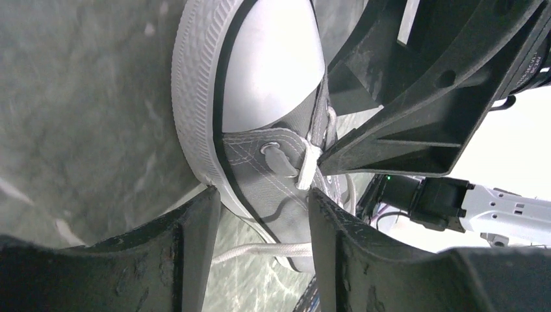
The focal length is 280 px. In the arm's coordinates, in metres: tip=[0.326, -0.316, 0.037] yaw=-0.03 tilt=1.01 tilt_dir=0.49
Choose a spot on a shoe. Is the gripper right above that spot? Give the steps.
Shoe: at (255, 117)
Spot straight below the gripper: (260, 189)
Error right in the picture ≈ -0.008 m
Error up in the picture ≈ 0.043 m
Picture right, in the arm's axes = (cos(yaw), sin(yaw)) = (cos(-0.03), sin(-0.03)) = (1.000, -0.030)
Picture up, in the arm's axes = (-sin(yaw), cos(yaw)) = (0.030, 1.000)
Move = error right × picture right + error up × picture up = -0.008 × (1.000, -0.030) + 0.043 × (0.030, 1.000) = (-0.007, 0.043) m
Goal = tip + move = (0.326, -0.316) + (-0.007, 0.043) = (0.319, -0.273) m
Length of the move = √((-0.007)² + 0.043²) = 0.044 m
Lined up (within 0.02 m)? 0.044 ≥ 0.02, so no
